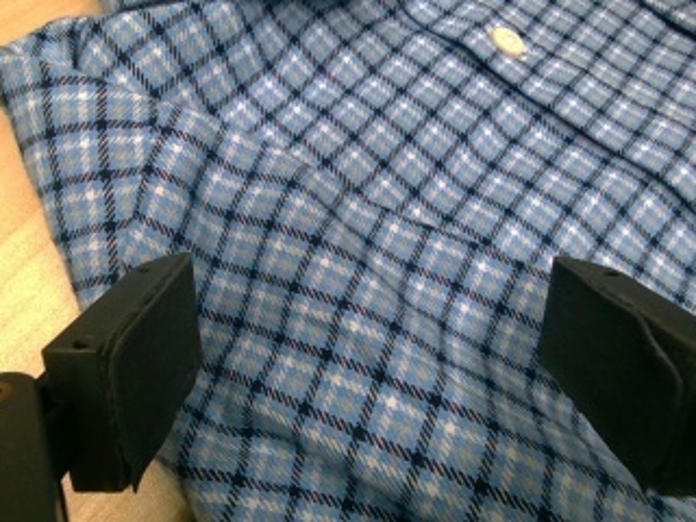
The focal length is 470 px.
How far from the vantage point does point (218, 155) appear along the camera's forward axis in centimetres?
10.2

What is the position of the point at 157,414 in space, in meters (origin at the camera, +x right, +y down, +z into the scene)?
(-0.030, 0.024, 0.073)

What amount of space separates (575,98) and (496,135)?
2.6 cm

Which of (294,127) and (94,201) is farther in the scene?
(294,127)

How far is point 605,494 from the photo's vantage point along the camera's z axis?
0.271 feet

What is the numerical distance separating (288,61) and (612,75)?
0.09 meters

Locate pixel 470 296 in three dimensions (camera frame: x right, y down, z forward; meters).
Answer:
(0.027, 0.008, 0.107)

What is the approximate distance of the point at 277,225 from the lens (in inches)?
4.02

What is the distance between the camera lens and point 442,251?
10.9 cm

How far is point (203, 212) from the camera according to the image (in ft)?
0.33

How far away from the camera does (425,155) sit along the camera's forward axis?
12.4 centimetres

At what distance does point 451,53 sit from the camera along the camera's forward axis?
0.454 feet

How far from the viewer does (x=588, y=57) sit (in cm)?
14.2

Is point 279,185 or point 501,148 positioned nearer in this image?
point 279,185

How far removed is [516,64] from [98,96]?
111 millimetres

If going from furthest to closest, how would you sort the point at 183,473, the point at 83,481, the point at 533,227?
the point at 533,227
the point at 183,473
the point at 83,481

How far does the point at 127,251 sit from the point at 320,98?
0.225 ft
